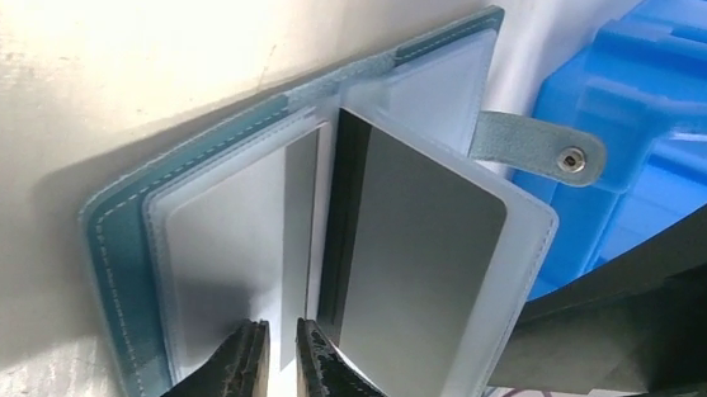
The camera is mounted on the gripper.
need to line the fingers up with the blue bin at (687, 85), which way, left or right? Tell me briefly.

Easy: right.

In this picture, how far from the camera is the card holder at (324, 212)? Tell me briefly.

The camera is 15.2 cm from the card holder at (324, 212).

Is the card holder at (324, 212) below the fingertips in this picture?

No.

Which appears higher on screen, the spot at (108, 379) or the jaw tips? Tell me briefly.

The jaw tips are higher in the camera image.

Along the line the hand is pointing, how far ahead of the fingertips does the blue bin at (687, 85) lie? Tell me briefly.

13.4 cm.

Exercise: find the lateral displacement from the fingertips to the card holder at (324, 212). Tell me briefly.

It comes to 1.2 cm to the right.

